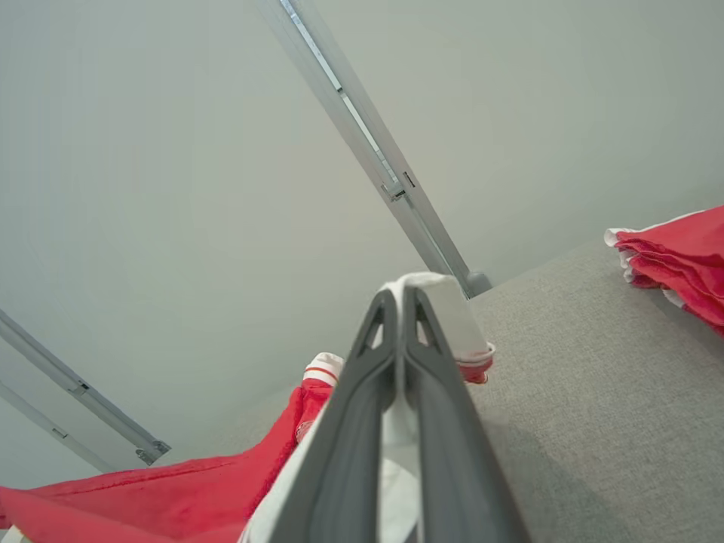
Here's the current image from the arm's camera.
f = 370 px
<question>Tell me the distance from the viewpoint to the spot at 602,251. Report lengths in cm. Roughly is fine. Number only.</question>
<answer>40</answer>
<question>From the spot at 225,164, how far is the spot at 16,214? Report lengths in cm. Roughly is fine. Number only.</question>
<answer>51</answer>
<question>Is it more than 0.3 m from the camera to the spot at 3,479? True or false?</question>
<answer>true</answer>
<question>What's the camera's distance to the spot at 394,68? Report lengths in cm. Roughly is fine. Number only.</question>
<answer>65</answer>
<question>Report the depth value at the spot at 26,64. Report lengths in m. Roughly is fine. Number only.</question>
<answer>0.69</answer>
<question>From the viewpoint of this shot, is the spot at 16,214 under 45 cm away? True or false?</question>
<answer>false</answer>
